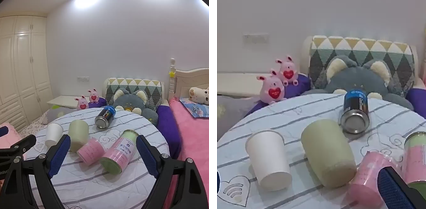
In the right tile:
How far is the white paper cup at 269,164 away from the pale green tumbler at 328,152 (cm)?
Roughly 9.4 cm

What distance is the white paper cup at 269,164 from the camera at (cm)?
Roughly 28.6 cm

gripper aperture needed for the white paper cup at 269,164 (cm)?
Roughly 6.0 cm

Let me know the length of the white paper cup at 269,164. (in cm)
Roughly 10.5 cm

